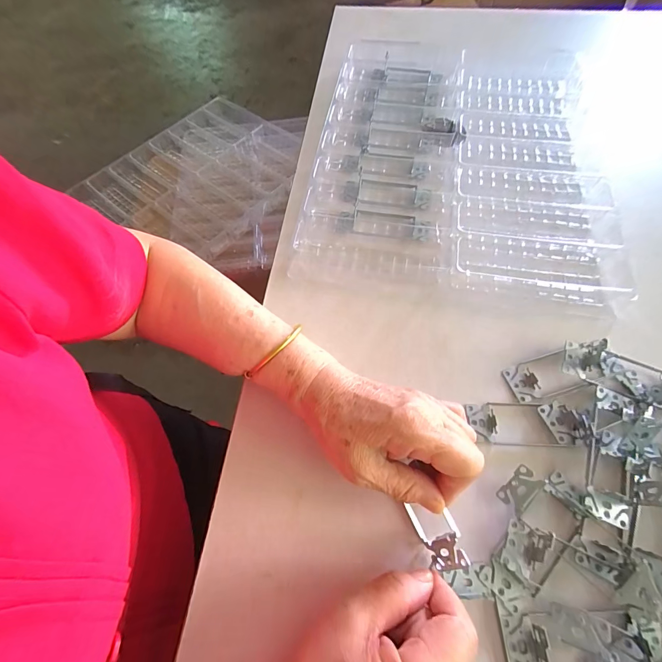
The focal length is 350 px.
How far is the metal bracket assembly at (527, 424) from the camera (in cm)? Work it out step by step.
Endpoints: (470, 423), (585, 423)
Physical size ≈ 9.7 cm
Size in the image = 585 - 470 = 115 px
Distance from the camera = focal length × physical size / size in the image = 350 × 9.7 / 115 = 29.5 cm
